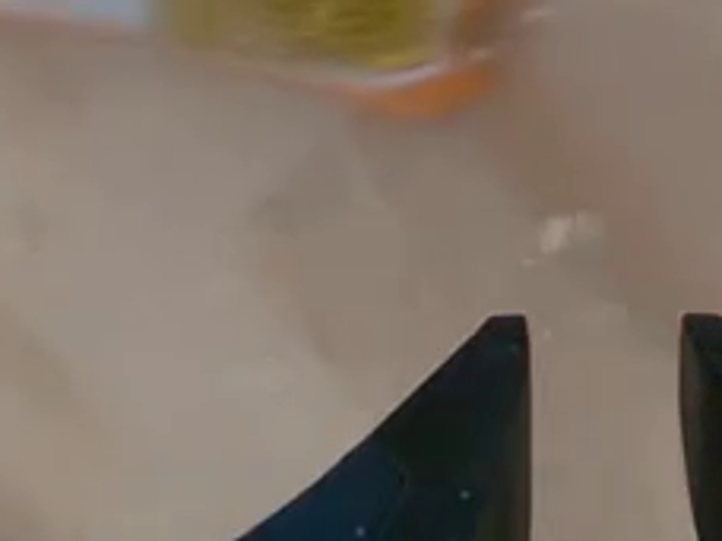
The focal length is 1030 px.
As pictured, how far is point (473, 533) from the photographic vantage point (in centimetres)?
6.3

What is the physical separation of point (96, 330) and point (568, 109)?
0.094 meters

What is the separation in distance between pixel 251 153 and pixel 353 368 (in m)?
0.038

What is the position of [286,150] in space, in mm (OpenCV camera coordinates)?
(-11, -19, 164)

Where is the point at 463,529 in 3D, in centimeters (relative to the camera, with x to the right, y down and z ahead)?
(0.6, 1.6, 6.3)

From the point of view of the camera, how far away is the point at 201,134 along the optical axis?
0.170 metres

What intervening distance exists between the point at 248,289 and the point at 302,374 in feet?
0.055

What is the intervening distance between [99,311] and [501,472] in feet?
0.421

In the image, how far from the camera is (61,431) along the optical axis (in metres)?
0.200

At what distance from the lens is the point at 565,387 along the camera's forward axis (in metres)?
0.156

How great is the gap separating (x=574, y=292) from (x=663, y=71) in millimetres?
36

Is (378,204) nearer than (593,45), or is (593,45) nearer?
(593,45)

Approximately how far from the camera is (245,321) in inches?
6.96

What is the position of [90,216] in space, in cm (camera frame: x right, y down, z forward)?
(-4.5, -1.0, 18.3)

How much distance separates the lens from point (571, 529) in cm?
16.3

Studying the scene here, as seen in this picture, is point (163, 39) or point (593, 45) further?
point (163, 39)

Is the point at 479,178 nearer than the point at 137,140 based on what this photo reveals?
Yes

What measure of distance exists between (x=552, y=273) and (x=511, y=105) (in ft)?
0.085

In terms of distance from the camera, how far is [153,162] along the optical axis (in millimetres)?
175

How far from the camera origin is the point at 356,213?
162 millimetres

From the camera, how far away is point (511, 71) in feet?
0.477
